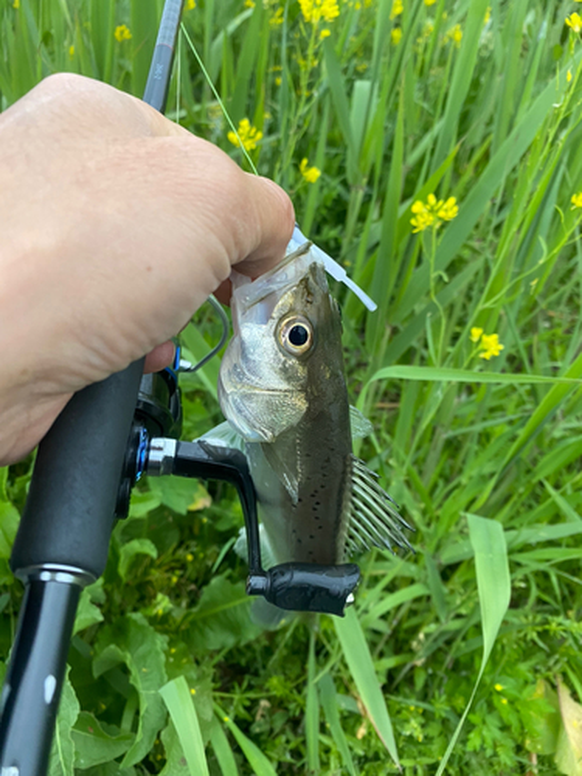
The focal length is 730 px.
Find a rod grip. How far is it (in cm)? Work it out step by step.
Position in the image: (79, 478)
Edge pixels: (45, 564), (140, 359)
Apparent size = √((140 - 45)² + (564 - 359)²) = 226 px
Actual size ≈ 6.2 cm
Distance from the camera = focal length · actual size / apparent size = 730 · 6.2 / 226 = 20.0 cm
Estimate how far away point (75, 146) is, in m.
0.216
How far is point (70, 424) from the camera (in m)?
0.207
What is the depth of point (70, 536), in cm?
18.8
